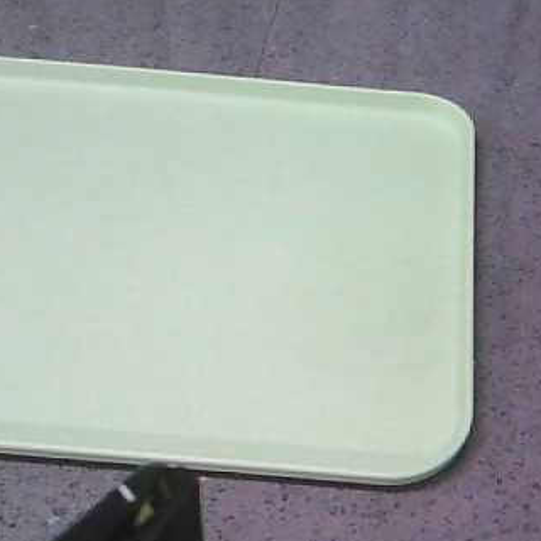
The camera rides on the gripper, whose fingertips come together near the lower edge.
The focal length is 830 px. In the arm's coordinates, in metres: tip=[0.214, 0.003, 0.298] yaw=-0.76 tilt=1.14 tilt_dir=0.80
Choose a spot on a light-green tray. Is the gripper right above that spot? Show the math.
Light-green tray: pixel (120, 266)
Spot straight below the gripper: below the image
Error right in the image ≈ -0.132 m
Error up in the image ≈ 0.233 m
Image right, in the arm's axes = (cos(yaw), sin(yaw)) = (cos(-0.76), sin(-0.76)) = (0.725, -0.689)
Image up, in the arm's axes = (-sin(yaw), cos(yaw)) = (0.689, 0.725)
Move = error right × image right + error up × image up = -0.132 × (0.725, -0.689) + 0.233 × (0.689, 0.725) = (0.065, 0.260) m
New position = tip + move = (0.214, 0.003) + (0.065, 0.260) = (0.279, 0.263) m
Distance to move = √(0.065² + 0.260²) = 0.268 m
Lined up (within 0.02 m)? 0.268 ≥ 0.02, so no
